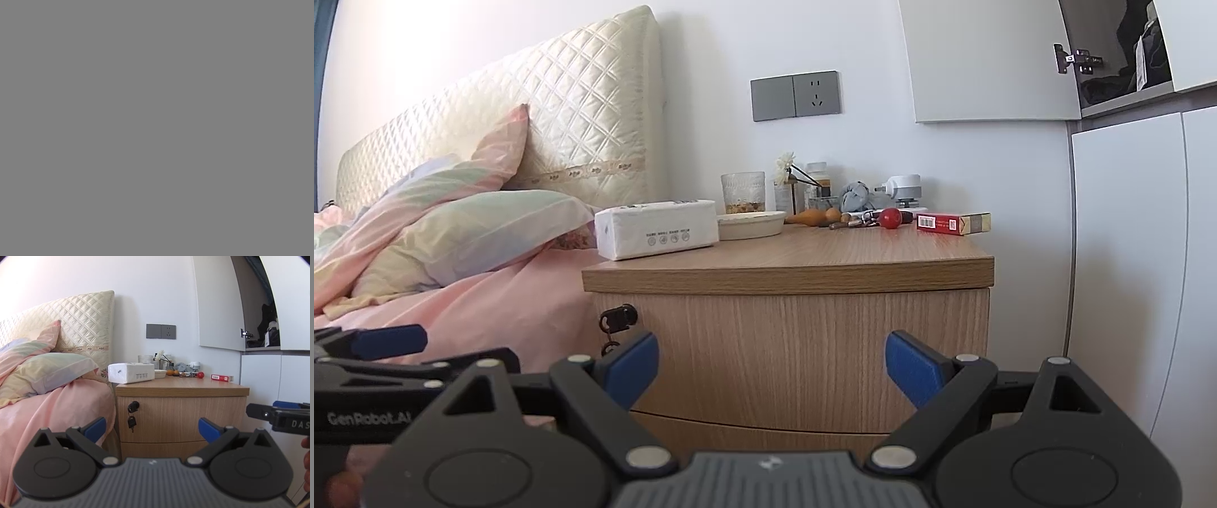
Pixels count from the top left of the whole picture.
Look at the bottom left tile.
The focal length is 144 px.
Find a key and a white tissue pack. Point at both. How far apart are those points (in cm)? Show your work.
Key: at (131, 421), depth ≈ 35.5 cm
White tissue pack: at (131, 373), depth ≈ 40.8 cm
Offset in the image plane ≈ 12.6 cm
Depth offset = 40.8 - 35.5 = 5.3 cm
Total distance = √(offset in the image plane² + depth offset²) = √(12.6² + 5.3²) = 13.7 cm
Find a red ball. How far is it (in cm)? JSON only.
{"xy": [200, 374], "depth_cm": 60.3}
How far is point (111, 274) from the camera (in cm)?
68.9
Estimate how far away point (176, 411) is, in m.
0.384
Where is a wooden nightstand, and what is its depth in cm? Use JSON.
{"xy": [182, 389], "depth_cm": 36.7}
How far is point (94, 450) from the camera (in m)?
0.066
